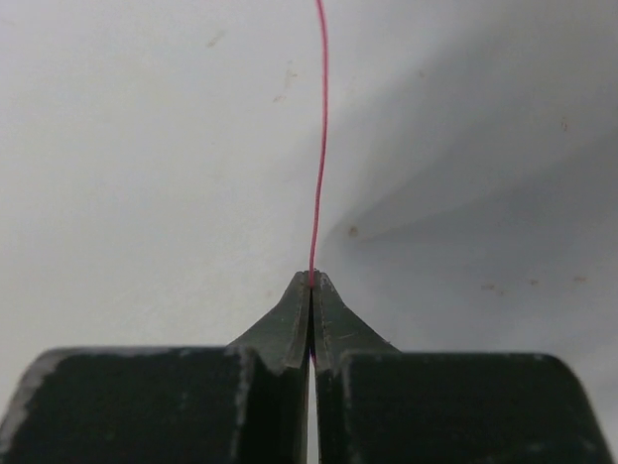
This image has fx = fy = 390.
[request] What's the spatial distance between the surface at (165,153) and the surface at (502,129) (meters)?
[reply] Best guess: 0.146 meters.
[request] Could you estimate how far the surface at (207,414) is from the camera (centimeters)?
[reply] Around 3.1 centimeters.
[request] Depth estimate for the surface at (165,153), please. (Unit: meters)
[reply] 0.183 meters, roughly.
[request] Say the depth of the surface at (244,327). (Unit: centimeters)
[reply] 17.8 centimeters from the camera.
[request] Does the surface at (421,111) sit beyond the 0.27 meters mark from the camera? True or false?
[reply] false
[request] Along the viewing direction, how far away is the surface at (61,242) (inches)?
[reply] About 8.0 inches from the camera.
